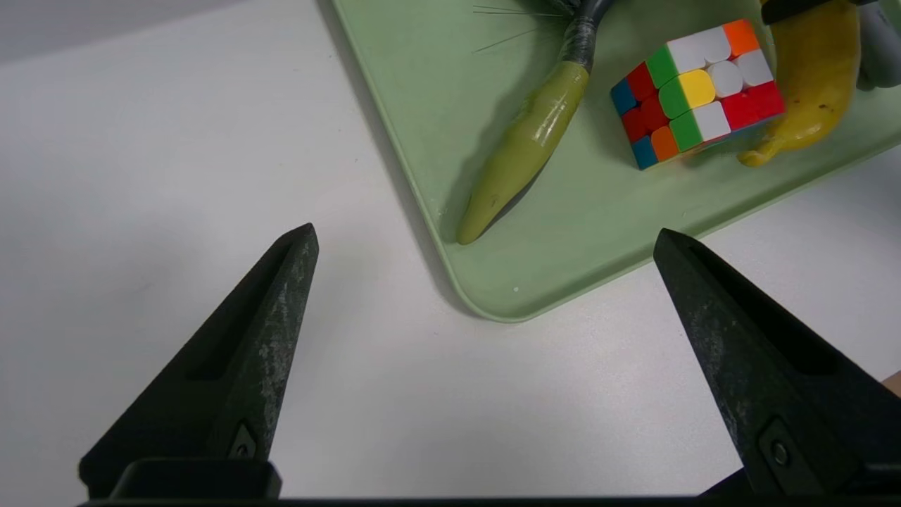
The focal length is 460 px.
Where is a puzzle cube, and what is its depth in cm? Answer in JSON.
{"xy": [699, 92], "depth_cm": 22.7}
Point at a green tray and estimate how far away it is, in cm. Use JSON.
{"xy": [574, 238], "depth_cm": 26.8}
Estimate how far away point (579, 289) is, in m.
0.265
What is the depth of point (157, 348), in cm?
22.5
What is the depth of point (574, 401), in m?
0.262
